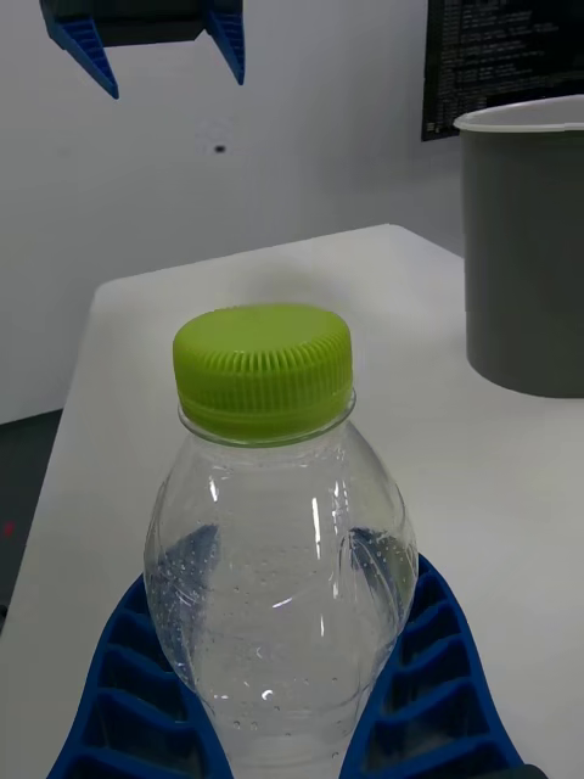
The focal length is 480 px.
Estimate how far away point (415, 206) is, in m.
1.854
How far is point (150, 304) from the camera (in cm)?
76.4
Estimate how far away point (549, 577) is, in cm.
29.4
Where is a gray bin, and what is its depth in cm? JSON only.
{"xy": [523, 183], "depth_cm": 34.8}
